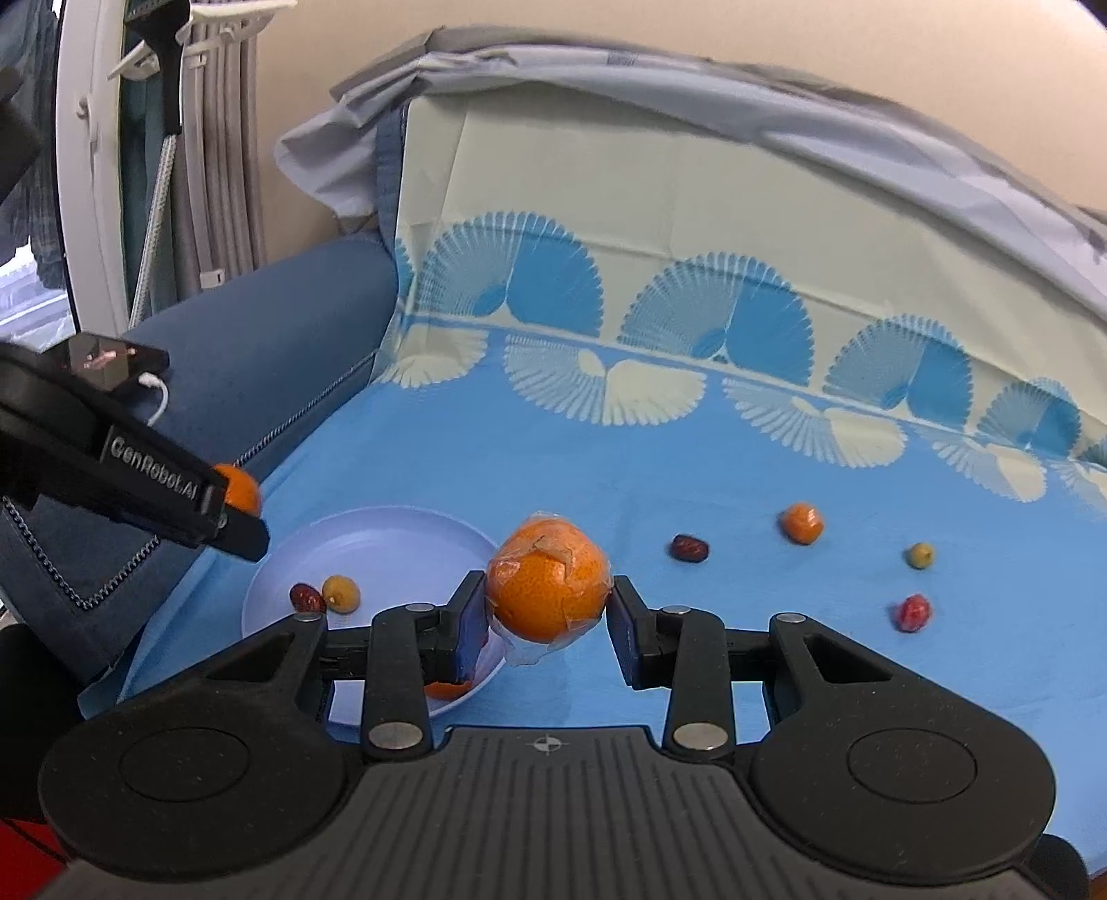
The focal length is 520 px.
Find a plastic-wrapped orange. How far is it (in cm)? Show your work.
Position in the image: (547, 576)
Edge pixels: (505, 626), (591, 541)
Size in pixels = sqrt((591 - 505)**2 + (626 - 541)**2) = 121 px
True size ~ 3.1 cm
Distance = focal length * true size / size in pixels = 520 * 3.1 / 121 = 13.3 cm
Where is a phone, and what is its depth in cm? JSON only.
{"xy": [113, 363], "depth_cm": 30.0}
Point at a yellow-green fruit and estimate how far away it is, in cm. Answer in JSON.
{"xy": [920, 554], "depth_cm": 40.5}
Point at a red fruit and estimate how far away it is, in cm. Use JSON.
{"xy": [912, 613], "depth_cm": 33.9}
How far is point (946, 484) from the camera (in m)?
0.52
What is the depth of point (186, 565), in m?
0.34
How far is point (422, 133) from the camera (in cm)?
63.3
